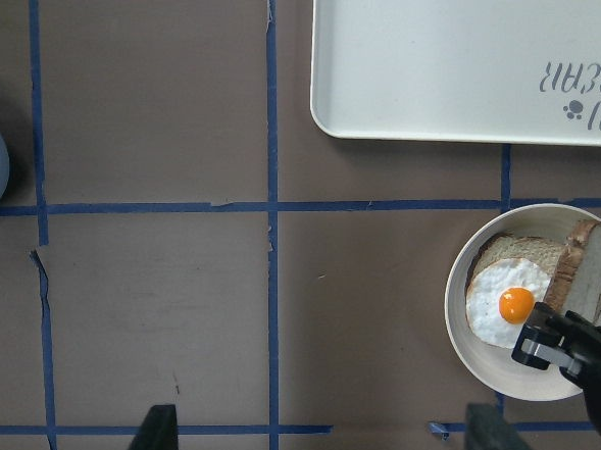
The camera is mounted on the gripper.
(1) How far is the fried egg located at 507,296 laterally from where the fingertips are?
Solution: Right 21.1 centimeters.
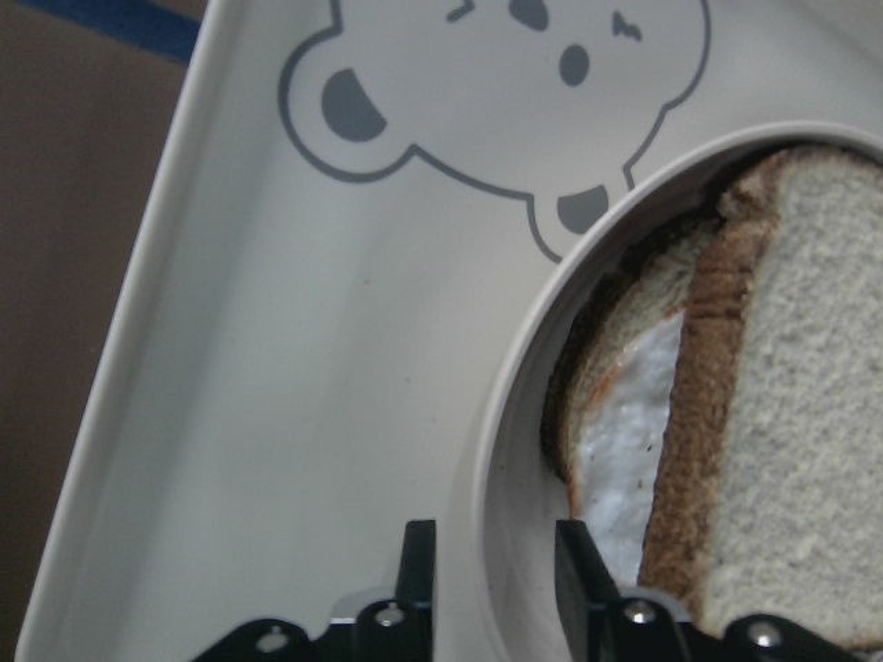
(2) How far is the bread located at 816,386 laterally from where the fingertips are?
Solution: Right 10.2 centimeters.
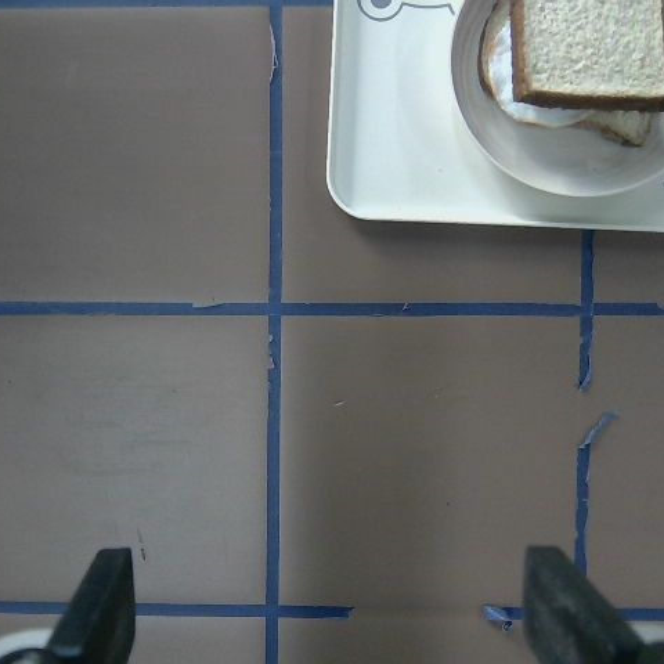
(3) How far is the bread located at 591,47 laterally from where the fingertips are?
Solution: Right 19.1 centimeters.
